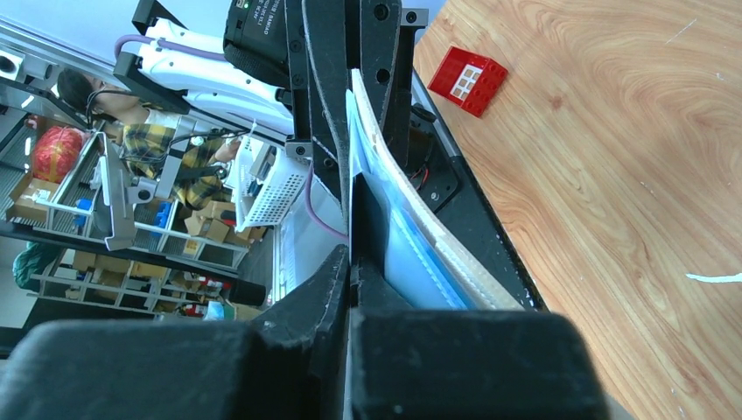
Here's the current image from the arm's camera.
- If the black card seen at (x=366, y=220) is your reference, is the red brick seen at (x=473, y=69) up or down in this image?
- Up.
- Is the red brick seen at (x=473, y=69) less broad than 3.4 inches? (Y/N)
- Y.
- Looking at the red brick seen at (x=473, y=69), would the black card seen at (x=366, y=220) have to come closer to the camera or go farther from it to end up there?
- Farther.
